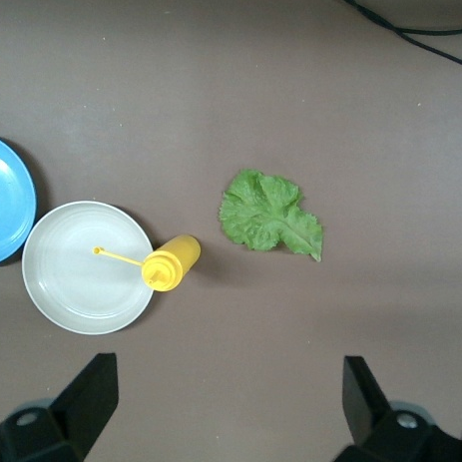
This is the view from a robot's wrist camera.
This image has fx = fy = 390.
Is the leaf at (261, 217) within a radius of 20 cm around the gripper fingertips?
No

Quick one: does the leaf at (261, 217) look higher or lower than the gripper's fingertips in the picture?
Higher

